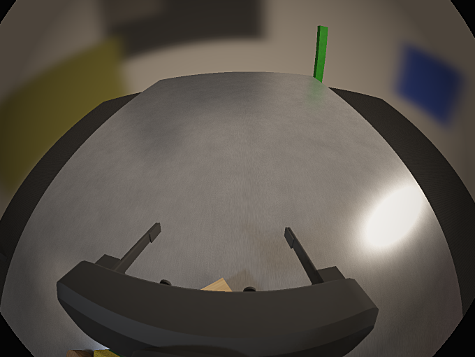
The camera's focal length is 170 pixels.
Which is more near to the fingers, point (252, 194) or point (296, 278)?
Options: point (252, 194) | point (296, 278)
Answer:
point (296, 278)
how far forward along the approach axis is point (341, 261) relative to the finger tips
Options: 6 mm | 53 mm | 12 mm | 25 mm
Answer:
53 mm
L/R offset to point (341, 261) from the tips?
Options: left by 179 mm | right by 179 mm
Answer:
right by 179 mm
